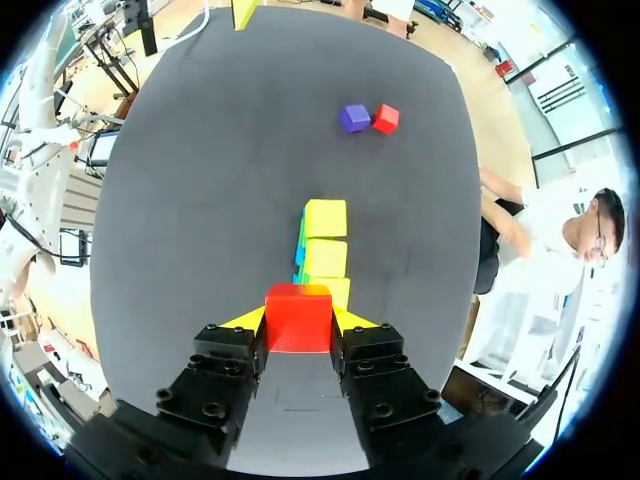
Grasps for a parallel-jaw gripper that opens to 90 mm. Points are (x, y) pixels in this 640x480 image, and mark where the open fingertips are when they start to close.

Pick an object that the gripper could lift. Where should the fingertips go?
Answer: [[368, 114], [398, 128]]

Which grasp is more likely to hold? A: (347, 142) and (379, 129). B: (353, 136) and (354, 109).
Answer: B

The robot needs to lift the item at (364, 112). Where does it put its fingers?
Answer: [[334, 109], [371, 131]]

